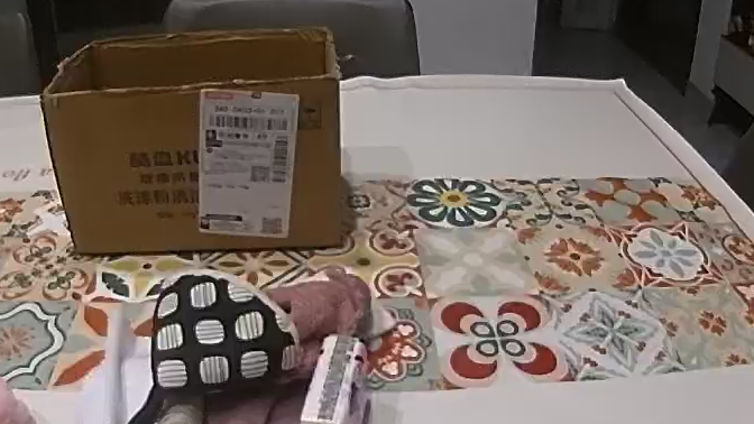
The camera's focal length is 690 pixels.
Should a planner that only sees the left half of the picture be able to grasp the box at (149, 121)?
yes
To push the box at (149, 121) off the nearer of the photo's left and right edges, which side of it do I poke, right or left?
right
